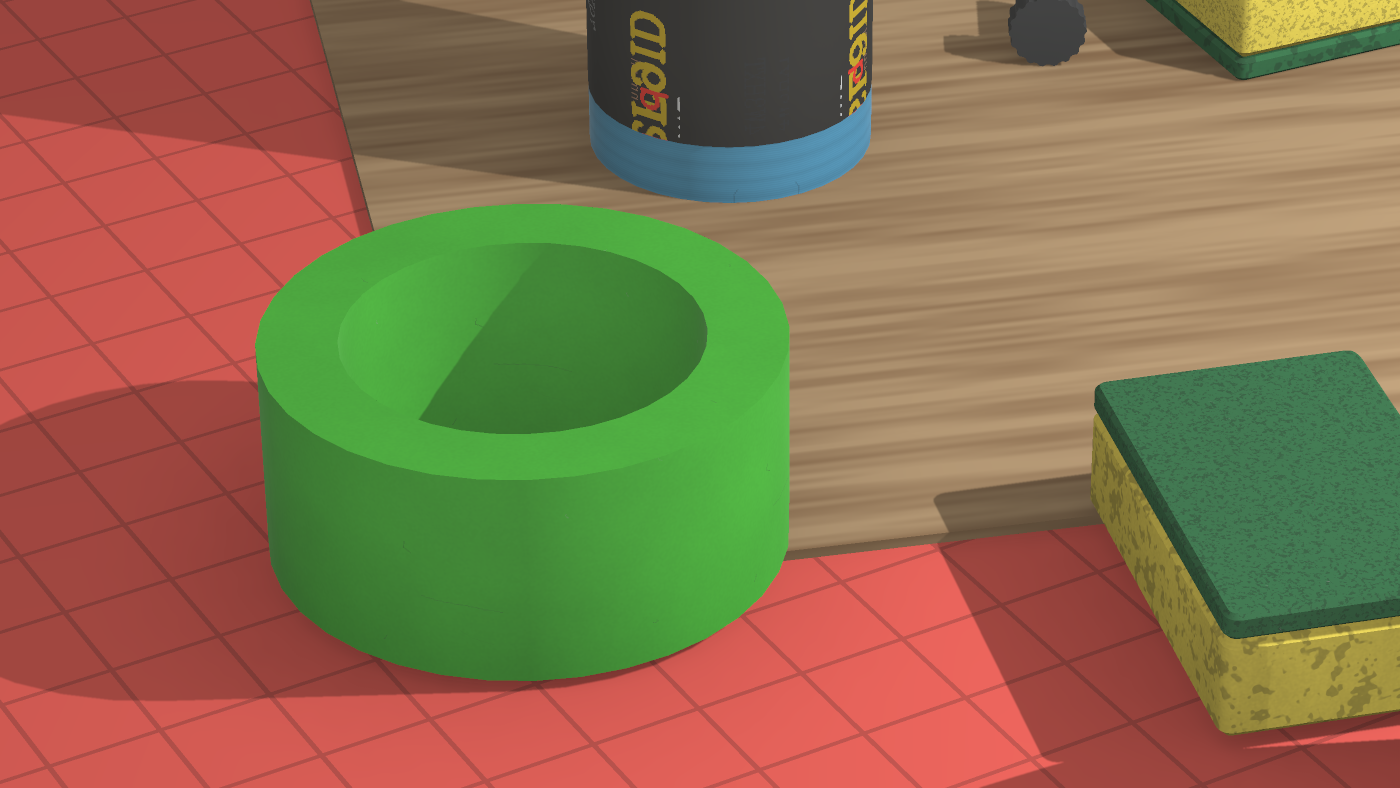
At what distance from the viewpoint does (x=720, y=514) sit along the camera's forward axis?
3.102ft

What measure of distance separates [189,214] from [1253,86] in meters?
0.263

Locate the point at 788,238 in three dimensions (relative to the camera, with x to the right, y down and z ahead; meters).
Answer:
(0.021, -0.036, 1.095)

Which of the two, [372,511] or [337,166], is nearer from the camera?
[372,511]

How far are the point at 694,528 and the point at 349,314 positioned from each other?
91 millimetres

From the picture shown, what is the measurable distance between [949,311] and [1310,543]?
15.7cm

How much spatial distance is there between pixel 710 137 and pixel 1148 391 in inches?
6.39

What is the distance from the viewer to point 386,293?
989 millimetres

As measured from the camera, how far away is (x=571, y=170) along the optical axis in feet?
3.688

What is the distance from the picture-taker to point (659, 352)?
0.999 m

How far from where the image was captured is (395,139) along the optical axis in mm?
1138

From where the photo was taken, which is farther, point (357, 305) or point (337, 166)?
point (337, 166)

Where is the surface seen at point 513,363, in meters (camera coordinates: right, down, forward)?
(-0.040, -0.007, 1.014)

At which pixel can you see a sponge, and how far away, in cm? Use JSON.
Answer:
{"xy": [1262, 531], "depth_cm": 93.5}

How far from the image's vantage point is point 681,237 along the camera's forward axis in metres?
1.000

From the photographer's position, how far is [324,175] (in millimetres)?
1128

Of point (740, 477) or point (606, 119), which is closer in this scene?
point (740, 477)

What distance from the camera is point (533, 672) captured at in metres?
0.944
